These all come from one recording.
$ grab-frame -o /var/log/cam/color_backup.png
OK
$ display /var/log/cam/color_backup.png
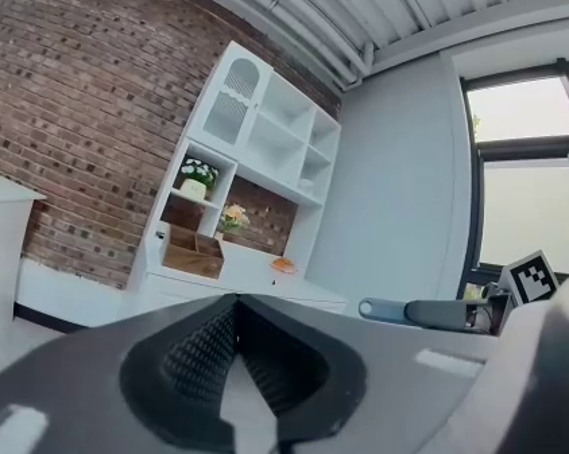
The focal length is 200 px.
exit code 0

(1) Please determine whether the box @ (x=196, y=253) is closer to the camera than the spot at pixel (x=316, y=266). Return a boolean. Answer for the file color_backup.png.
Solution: True
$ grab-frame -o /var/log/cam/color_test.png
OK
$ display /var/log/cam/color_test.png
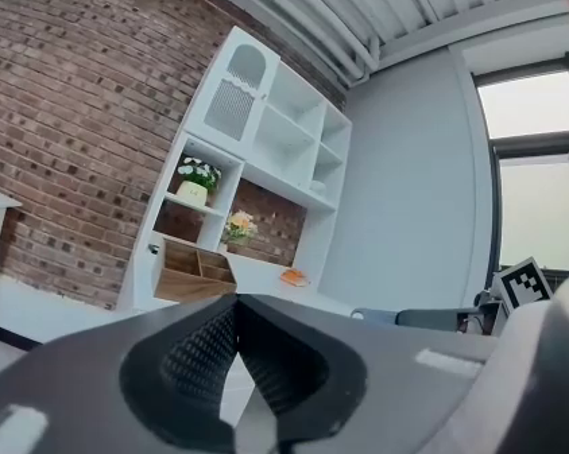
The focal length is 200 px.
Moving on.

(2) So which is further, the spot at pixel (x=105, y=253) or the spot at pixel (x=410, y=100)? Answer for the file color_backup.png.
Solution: The spot at pixel (x=410, y=100) is the farther one.
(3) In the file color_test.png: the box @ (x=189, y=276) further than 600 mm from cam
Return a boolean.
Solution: False
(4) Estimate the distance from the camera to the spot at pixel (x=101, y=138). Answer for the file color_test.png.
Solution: Roughly 639 mm from the viewpoint.
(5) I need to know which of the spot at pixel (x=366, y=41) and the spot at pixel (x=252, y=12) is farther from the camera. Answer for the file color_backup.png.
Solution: Looks like the spot at pixel (x=366, y=41).
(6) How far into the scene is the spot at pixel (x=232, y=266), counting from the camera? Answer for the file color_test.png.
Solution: It's roughly 1095 mm from the lens.
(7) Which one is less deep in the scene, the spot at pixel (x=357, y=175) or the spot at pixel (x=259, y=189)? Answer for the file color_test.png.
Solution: Looks like the spot at pixel (x=259, y=189).
